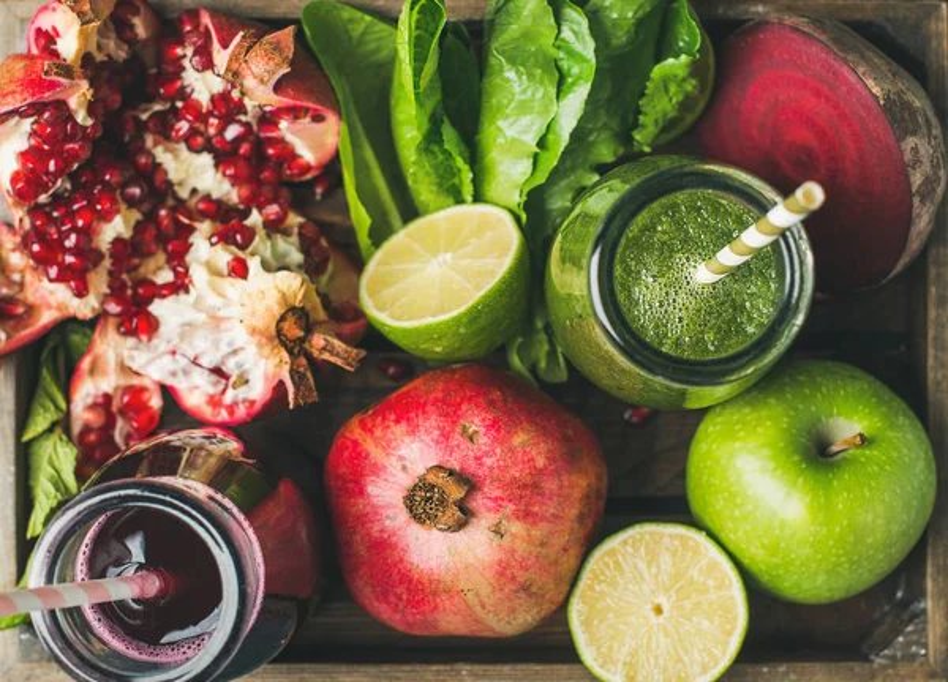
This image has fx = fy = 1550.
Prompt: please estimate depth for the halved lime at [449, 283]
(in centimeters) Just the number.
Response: 50.2

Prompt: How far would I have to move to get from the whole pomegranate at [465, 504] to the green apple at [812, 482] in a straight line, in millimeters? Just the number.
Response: 111

